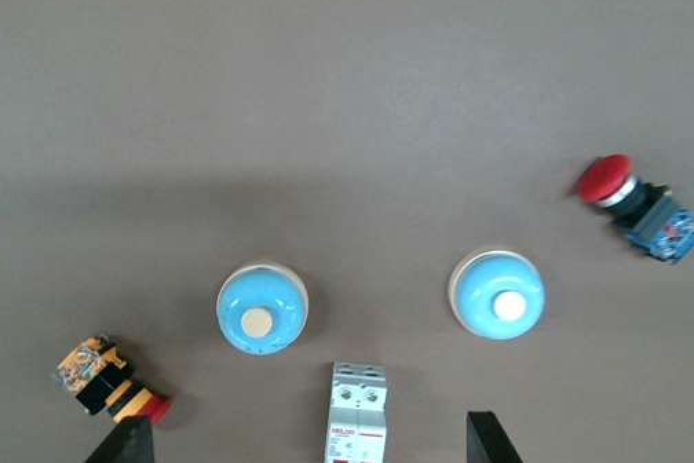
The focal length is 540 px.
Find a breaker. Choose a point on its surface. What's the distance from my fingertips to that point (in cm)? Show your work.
Where the fingertips would meet: pixel (309, 422), depth ≈ 16.4 cm
Breaker: pixel (357, 445), depth ≈ 33.4 cm
Forward = object depth - fingertip depth = 33.4 - 16.4 = 17.0 cm
Right of the fingertips ≈ 1.9 cm
Down from the fingertips ≈ 7.7 cm
Straight-line distance = √(forward² + right² + down²) = √(17.0² + 1.9² + 7.7²) = 18.8 cm
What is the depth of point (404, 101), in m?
0.36
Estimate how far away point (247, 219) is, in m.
0.38
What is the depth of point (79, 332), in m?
0.39
